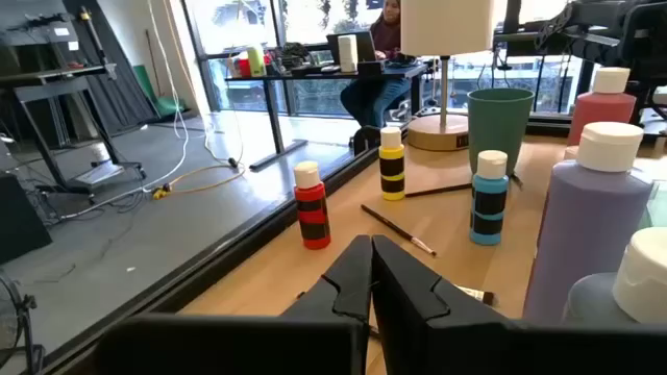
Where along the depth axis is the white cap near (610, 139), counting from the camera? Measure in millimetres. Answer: Roughly 182 mm.
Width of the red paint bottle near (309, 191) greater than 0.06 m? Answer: No
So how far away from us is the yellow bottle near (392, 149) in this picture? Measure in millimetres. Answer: Looks like 446 mm.
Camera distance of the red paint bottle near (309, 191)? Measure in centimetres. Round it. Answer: I'd say 36 cm.
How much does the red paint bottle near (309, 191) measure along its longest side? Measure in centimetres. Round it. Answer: That's around 10 cm.
